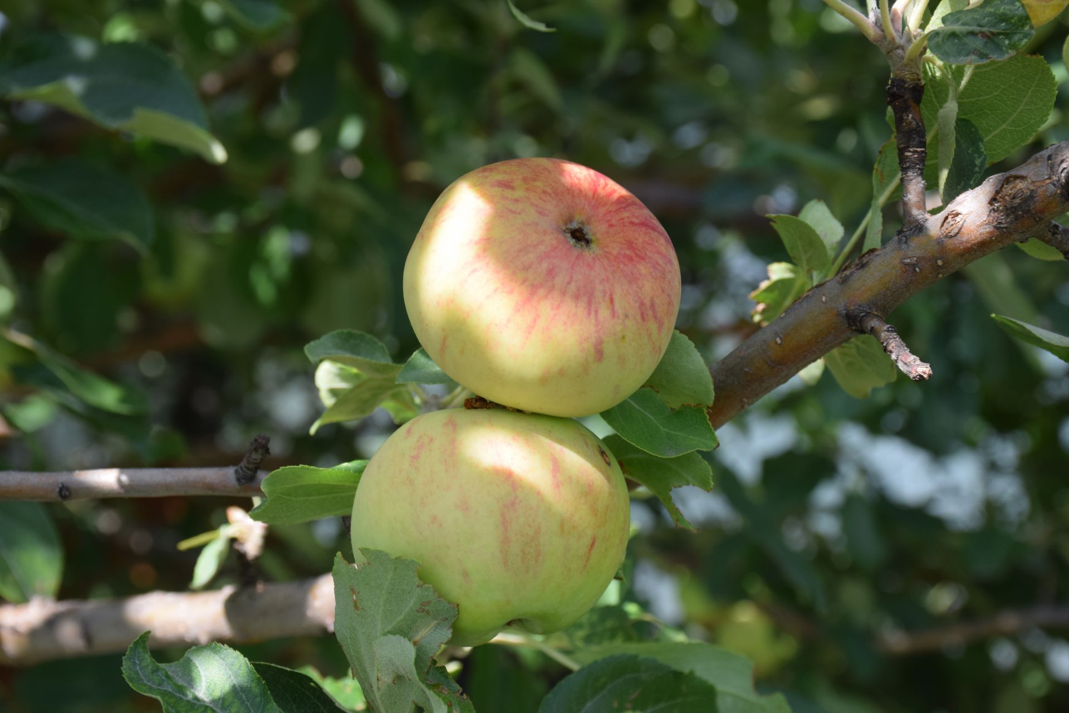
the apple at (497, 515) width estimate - 6 cm
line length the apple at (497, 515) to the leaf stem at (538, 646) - 12 cm
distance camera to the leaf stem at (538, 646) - 43 cm
